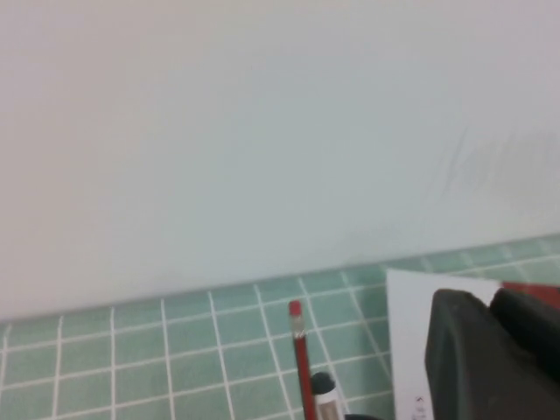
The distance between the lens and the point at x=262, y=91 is 0.436 meters.
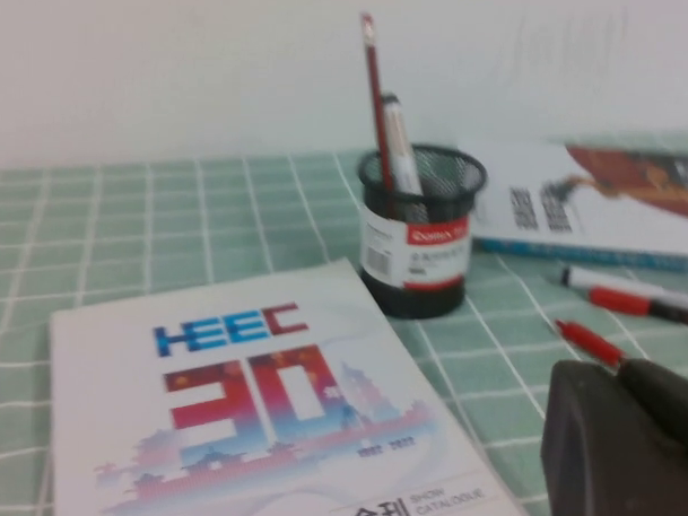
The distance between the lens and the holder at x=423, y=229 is 0.470 meters.
